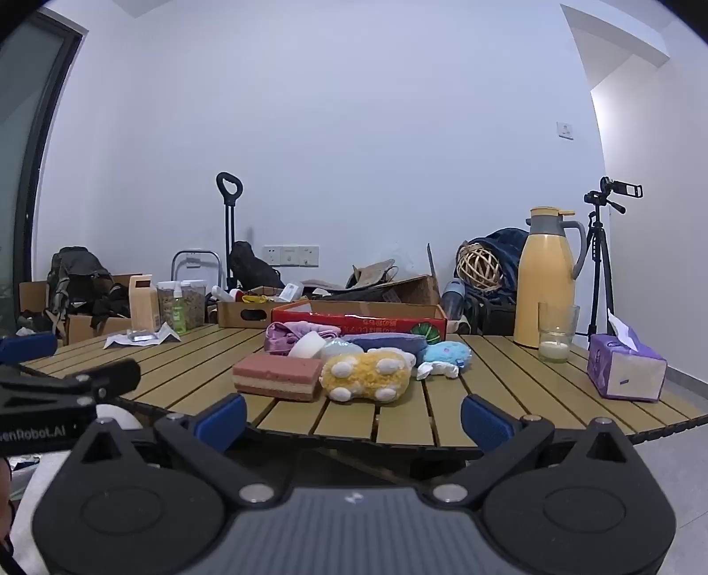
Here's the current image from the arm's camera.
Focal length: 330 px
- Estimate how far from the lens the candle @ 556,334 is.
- 52.1 cm.
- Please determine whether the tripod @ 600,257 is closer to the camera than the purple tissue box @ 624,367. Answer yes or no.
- No.
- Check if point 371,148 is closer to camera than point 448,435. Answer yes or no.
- No.
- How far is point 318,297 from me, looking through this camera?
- 93.5 cm.
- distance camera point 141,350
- 55.5 cm.
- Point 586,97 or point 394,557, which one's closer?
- Point 394,557.
